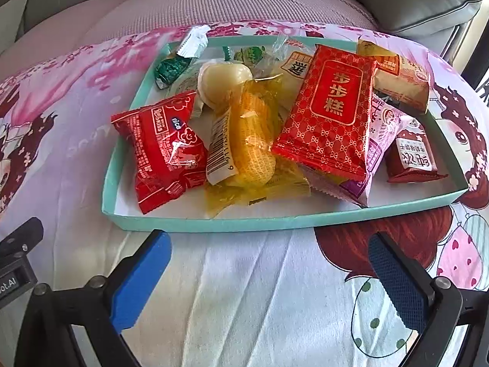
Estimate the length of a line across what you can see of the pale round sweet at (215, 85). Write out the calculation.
Physical span ≈ 4.7 cm
Edges: (202, 102), (236, 61)
Span in pixels = √((236 - 202)² + (102 - 61)²) = 53 px
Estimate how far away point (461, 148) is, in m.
0.211
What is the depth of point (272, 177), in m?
0.153
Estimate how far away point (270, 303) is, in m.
0.131
